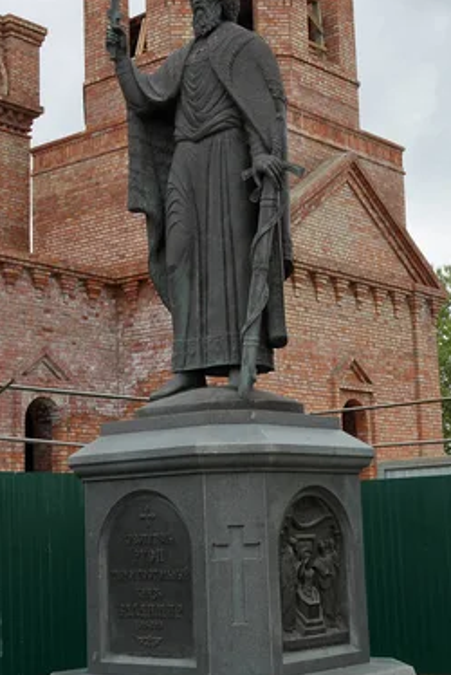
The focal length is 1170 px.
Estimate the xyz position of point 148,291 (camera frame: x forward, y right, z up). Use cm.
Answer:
(1861, -122, 73)

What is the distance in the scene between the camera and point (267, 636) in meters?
6.49

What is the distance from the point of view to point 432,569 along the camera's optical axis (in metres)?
11.0

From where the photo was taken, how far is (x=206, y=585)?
6.52 m

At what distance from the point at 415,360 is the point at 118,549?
15246 mm

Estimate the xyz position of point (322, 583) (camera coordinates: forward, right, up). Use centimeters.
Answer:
(705, 58, -147)

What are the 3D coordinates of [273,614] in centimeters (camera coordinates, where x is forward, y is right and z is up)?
(654, 27, -154)

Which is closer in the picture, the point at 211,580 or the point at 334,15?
the point at 211,580

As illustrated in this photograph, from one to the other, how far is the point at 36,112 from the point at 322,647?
18124 millimetres

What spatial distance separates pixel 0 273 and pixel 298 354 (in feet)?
16.2

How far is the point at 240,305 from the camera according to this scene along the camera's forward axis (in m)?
7.23

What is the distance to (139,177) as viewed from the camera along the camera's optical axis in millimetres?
7663

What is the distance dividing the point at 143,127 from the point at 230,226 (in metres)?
1.02

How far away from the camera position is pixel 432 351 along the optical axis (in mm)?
22112

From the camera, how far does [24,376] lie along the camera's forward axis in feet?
56.4

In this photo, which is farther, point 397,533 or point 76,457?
point 397,533

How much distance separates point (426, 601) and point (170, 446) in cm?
522

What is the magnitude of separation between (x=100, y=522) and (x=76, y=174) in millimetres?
15391

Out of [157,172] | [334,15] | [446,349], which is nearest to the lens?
[157,172]

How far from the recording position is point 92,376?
722 inches

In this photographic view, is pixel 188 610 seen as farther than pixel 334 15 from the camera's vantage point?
No

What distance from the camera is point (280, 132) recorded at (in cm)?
741

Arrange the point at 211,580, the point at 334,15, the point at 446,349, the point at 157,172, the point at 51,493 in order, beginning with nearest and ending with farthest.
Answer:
the point at 211,580, the point at 157,172, the point at 51,493, the point at 334,15, the point at 446,349
